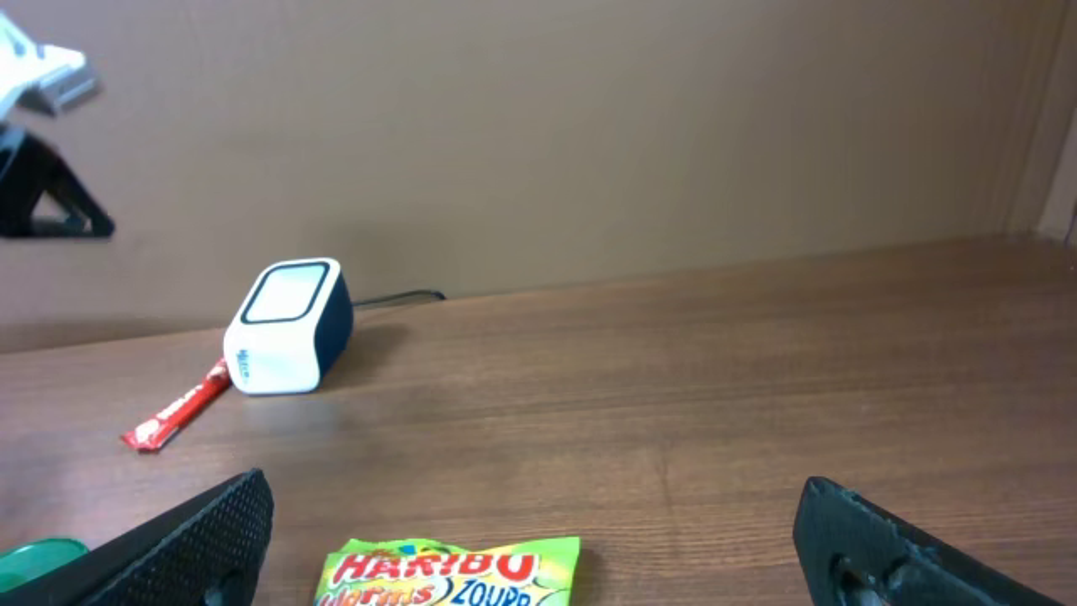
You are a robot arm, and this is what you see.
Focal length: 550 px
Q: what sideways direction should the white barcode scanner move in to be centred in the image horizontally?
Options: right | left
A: right
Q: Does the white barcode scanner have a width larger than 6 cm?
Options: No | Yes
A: Yes
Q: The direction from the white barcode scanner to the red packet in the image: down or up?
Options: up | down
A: down
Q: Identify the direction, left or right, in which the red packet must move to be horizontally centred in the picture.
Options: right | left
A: right
